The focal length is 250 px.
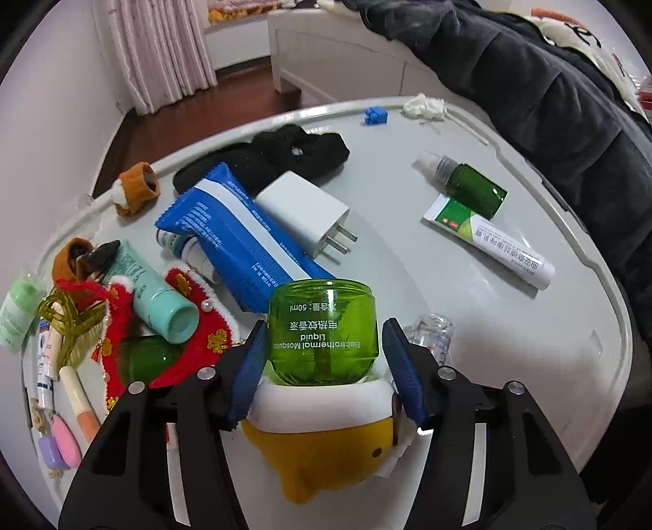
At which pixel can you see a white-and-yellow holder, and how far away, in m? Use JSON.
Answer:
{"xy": [326, 444], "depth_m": 0.074}

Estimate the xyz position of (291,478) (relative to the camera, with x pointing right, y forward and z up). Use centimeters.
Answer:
(-1.5, 7.3, -8.6)

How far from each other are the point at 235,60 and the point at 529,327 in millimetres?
2022

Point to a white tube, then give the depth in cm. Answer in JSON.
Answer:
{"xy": [493, 241], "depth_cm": 15.3}

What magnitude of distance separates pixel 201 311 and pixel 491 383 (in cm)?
18.7

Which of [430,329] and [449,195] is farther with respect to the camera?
[449,195]

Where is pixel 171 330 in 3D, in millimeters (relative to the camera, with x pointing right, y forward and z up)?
(-87, 118, -37)

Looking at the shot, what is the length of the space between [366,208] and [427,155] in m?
0.084

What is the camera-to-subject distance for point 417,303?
0.148 m

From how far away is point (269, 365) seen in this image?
0.102m

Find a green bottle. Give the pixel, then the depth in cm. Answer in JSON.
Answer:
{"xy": [322, 334], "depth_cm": 9.5}

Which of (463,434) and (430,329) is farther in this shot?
(430,329)

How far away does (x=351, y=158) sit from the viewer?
0.212 m

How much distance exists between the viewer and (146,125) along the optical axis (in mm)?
1079

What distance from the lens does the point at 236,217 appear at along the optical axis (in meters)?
0.126

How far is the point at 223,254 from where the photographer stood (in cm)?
12.3

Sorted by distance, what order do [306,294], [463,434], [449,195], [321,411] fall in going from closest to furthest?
1. [463,434]
2. [321,411]
3. [306,294]
4. [449,195]

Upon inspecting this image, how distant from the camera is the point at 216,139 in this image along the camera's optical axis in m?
0.225

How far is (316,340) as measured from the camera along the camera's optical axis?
95 mm
